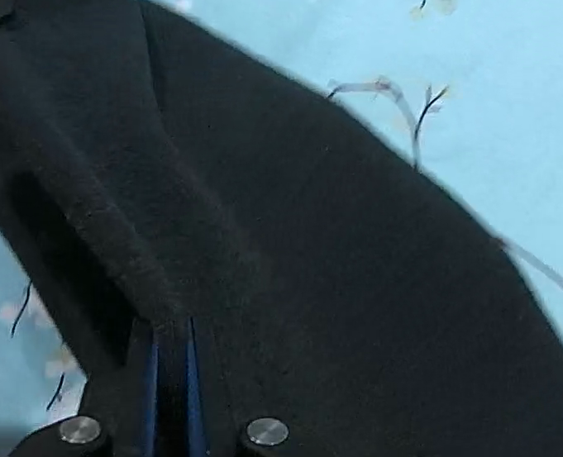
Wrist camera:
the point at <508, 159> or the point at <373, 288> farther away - The point at <508, 159>
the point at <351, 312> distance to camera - 0.16 m
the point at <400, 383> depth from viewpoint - 0.15 m
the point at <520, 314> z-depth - 0.16 m
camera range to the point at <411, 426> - 0.14 m
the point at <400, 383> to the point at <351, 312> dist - 0.03 m
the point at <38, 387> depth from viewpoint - 0.16 m
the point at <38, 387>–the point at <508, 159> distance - 0.21 m
